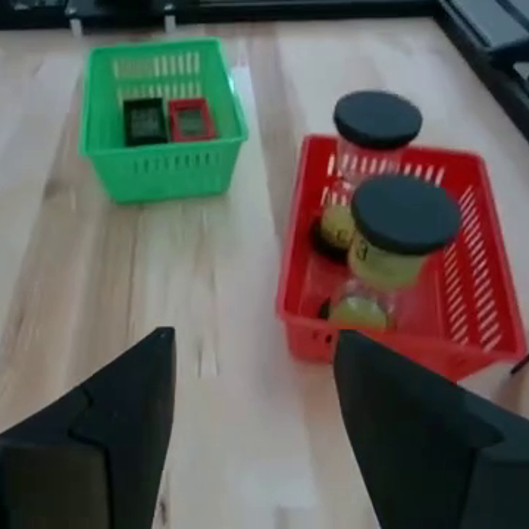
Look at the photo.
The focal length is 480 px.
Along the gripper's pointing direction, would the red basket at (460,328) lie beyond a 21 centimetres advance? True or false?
false
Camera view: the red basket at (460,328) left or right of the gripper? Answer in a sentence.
Relative to my fingers, the red basket at (460,328) is on my right.
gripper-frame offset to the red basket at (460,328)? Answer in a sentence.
In the end effector's own frame, reaching the red basket at (460,328) takes a move of 12.9 centimetres to the right, 7.0 centimetres down and 14.1 centimetres forward.
